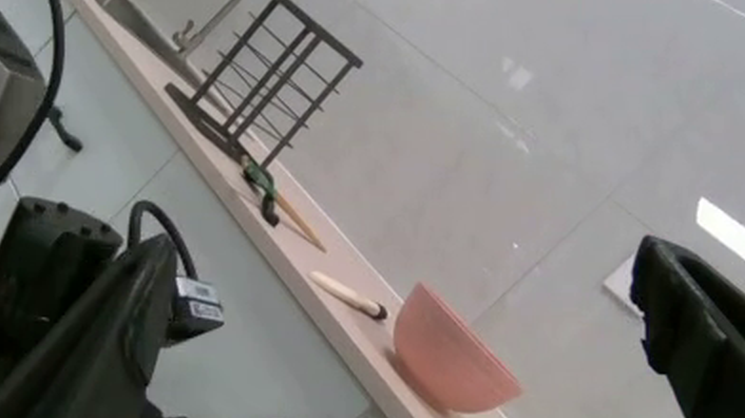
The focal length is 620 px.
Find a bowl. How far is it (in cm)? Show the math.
Location: (455, 363)
Edge pixels: (397, 313), (492, 409)
Span in the image = sqrt((492 - 397)**2 + (409 - 313)**2) = 135 px
Actual span ~ 13.3 cm
Depth = focal length * actual span / span in the image = 620 * 13.3 / 135 = 61.1 cm
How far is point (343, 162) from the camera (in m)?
1.41
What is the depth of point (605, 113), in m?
1.17
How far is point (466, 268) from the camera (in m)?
1.20
